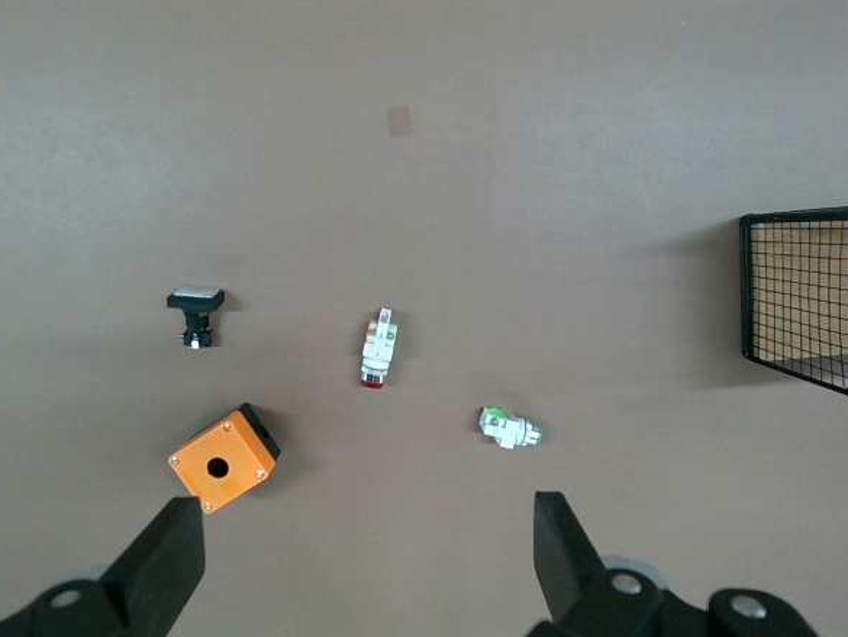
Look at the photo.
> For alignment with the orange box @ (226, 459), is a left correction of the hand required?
Yes
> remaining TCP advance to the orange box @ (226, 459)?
0.386 m
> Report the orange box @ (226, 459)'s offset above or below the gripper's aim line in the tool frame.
Down by 0.136 m
